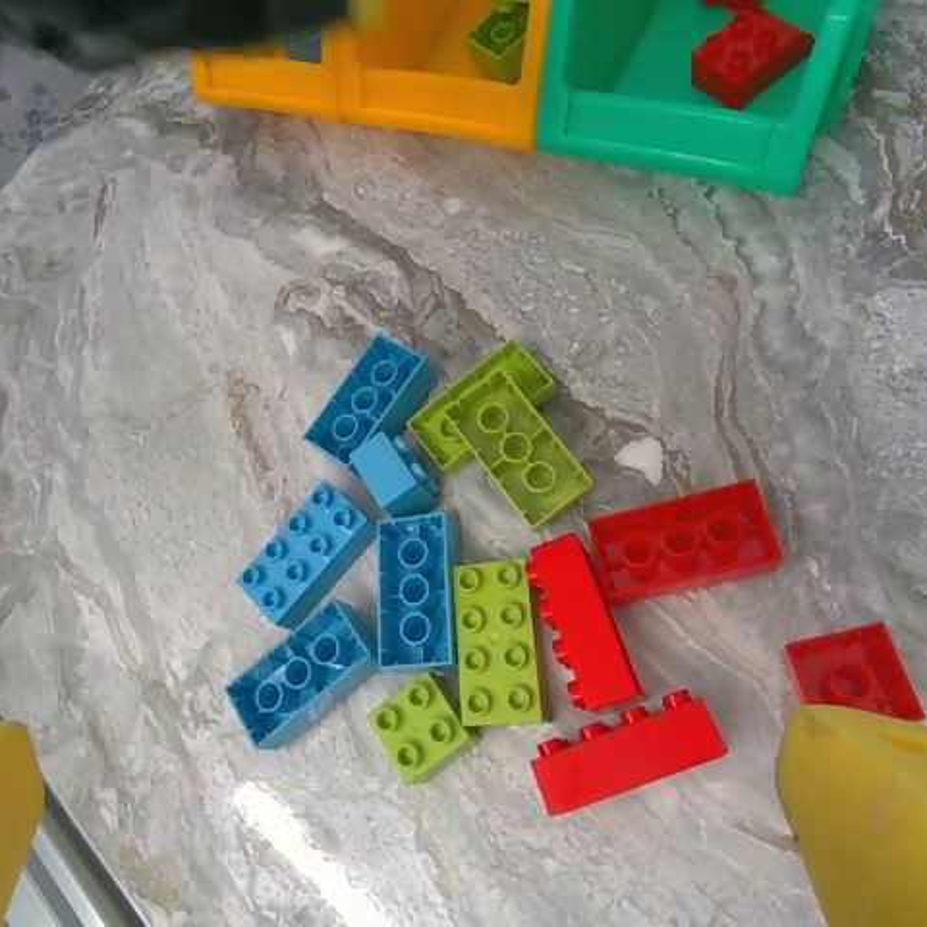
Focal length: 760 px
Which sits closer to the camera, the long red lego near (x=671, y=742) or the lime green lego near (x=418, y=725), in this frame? long red lego
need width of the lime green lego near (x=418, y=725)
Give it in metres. 0.031
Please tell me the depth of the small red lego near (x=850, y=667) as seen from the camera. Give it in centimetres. 24.9
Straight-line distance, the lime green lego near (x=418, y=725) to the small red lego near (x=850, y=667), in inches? 6.1
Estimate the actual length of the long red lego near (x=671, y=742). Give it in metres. 0.063
